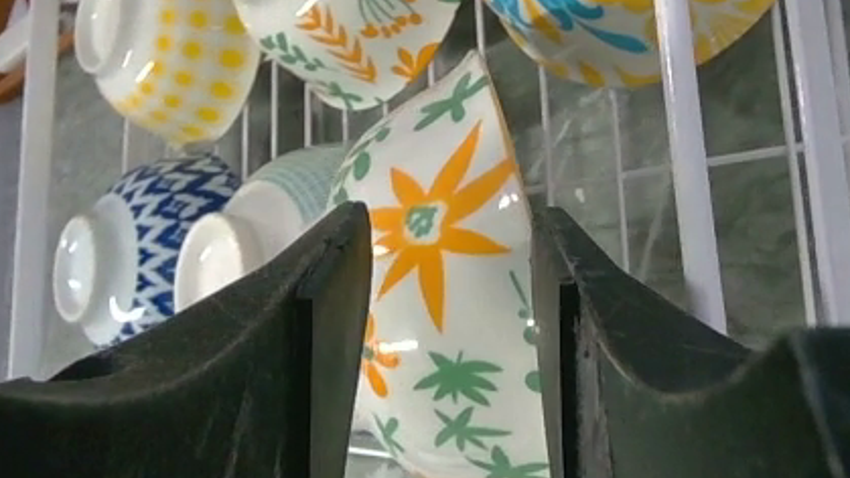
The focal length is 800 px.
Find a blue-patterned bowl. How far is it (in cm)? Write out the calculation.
Location: (116, 252)
Endpoints: (86, 334), (175, 159)
Apparent size = sqrt((175 - 86)**2 + (334 - 159)**2) = 196 px
Physical size ~ 8.8 cm
Depth = focal length * physical size / apparent size = 800 * 8.8 / 196 = 35.9 cm
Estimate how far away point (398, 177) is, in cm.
17.1
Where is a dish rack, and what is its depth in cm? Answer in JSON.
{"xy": [820, 146], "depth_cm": 13.2}
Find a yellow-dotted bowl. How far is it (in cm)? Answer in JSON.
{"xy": [171, 55], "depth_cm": 37.1}
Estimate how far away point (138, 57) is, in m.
0.37
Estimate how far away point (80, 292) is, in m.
0.36
